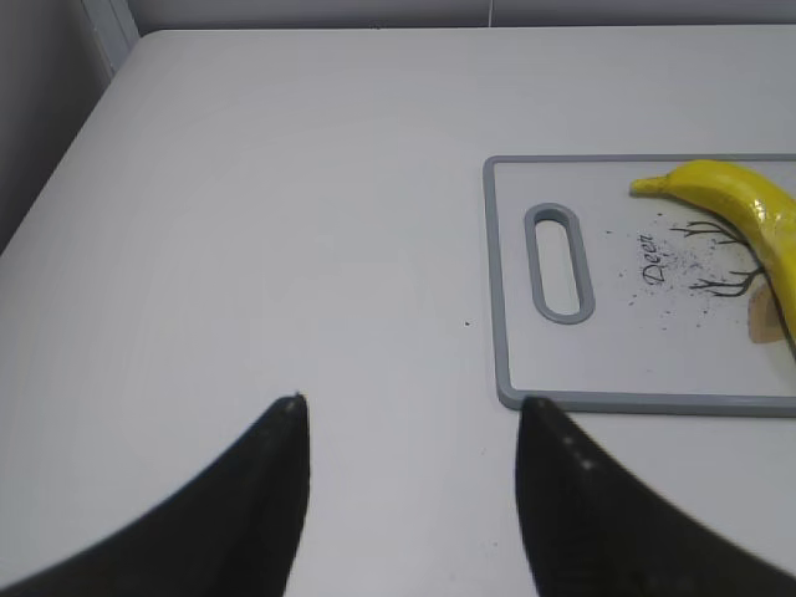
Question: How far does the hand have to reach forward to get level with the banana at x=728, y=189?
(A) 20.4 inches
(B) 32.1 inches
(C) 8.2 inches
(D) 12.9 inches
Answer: D

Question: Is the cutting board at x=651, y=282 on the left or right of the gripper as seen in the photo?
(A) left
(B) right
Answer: B

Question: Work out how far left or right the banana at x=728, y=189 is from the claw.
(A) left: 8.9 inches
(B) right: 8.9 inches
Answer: B

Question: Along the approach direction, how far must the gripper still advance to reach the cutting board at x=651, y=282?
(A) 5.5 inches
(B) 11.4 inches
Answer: B

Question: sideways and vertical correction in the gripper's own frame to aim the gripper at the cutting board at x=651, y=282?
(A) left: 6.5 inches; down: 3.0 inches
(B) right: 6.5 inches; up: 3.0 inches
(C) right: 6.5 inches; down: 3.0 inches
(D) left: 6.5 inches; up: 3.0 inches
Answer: C

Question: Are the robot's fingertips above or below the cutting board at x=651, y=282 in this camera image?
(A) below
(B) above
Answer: A

